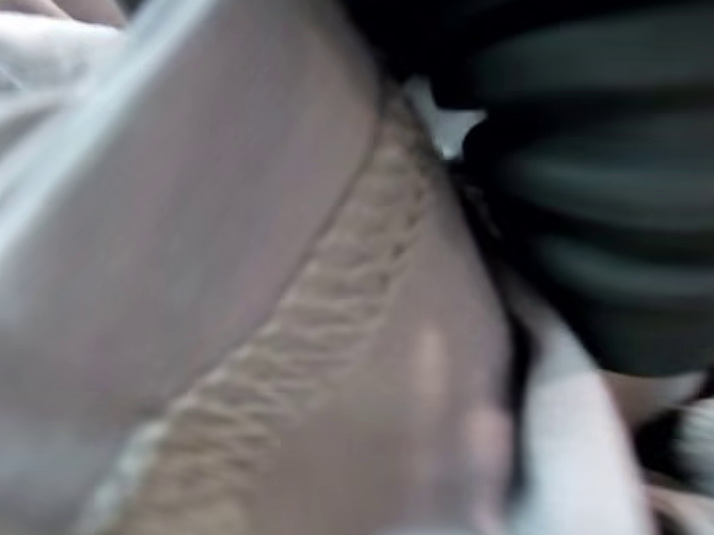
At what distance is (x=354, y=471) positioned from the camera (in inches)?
2.69

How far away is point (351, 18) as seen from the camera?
71 millimetres

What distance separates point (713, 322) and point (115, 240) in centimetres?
8.6

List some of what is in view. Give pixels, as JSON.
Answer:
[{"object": "grey cloth", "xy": [198, 335]}]

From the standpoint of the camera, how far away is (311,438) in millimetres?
66

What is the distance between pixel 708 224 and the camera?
0.059 meters

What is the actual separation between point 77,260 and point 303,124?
33mm

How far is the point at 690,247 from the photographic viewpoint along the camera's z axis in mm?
64

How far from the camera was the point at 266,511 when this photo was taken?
0.204 ft

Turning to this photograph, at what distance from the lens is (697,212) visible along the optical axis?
5.8cm

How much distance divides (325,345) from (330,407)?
0.040 ft

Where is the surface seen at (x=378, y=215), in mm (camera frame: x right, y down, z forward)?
(3, -7, 65)

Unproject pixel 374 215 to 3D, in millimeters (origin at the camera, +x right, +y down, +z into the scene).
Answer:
(3, -7, 64)

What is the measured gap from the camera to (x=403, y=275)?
6.7 cm
